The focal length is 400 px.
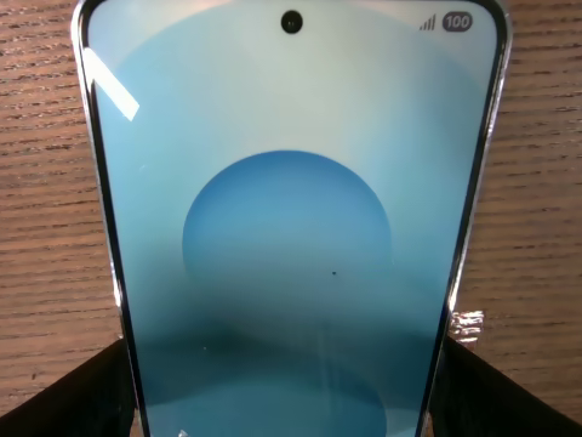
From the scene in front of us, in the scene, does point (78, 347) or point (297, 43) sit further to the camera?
point (78, 347)

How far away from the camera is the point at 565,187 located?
3.41 inches

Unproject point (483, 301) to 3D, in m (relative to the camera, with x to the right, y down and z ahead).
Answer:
(0.047, 0.020, 0.097)

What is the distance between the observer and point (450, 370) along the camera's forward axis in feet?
0.265

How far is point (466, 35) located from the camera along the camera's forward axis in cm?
6.5

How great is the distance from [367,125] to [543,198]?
4.7 cm

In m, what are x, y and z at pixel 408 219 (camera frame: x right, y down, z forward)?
(0.023, 0.000, 0.077)

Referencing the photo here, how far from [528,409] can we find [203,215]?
0.209 feet

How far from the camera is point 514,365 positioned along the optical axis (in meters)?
0.105

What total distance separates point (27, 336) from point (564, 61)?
0.135m

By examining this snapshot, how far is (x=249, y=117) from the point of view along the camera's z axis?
0.229ft

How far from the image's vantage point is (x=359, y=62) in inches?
2.63

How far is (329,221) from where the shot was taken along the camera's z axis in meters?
0.077

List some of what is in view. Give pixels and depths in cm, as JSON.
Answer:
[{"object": "phone", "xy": [286, 231], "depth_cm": 7.7}]

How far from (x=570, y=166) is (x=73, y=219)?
0.108m

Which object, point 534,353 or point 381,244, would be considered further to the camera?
point 534,353

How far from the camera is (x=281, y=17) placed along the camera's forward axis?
0.065 m
